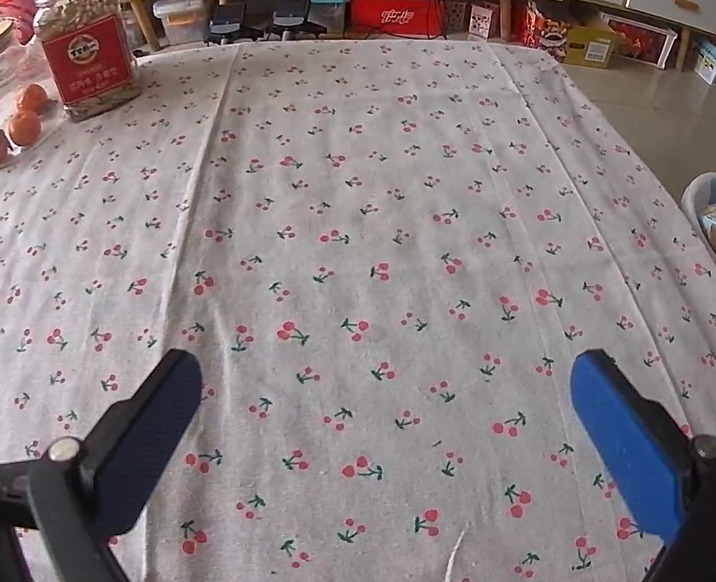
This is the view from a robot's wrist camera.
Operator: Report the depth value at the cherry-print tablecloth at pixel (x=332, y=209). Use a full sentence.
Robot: The camera is separated from the cherry-print tablecloth at pixel (x=332, y=209) by 0.305 meters.
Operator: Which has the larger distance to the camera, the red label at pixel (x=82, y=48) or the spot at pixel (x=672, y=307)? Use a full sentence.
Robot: Of the pair the red label at pixel (x=82, y=48) and the spot at pixel (x=672, y=307), the one farther out is the red label at pixel (x=82, y=48).
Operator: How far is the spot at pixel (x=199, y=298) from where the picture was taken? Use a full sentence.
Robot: From the viewpoint of this photo, the spot at pixel (x=199, y=298) is 0.258 meters away.
